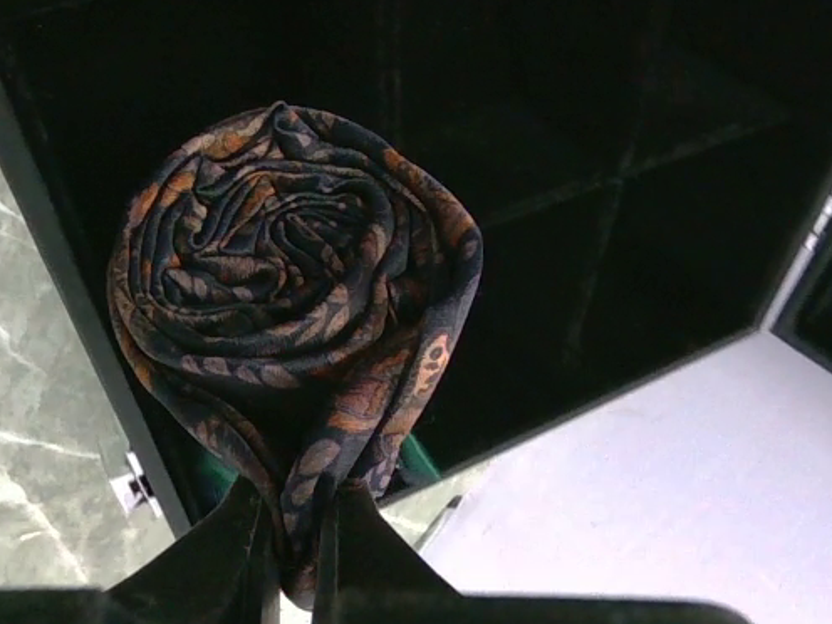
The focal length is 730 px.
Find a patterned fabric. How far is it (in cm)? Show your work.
Pixel: (294, 264)
Endpoints: (124, 225), (415, 421)
Span in the image = √((415 − 124)² + (421 − 225)²) = 351 px
True span ≈ 6.0 cm
Depth = focal length × true span ÷ span in the image = 730 × 6.0 ÷ 351 = 12.5 cm
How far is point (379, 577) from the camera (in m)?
0.08
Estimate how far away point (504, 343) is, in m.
0.26
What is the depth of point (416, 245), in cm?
12.3
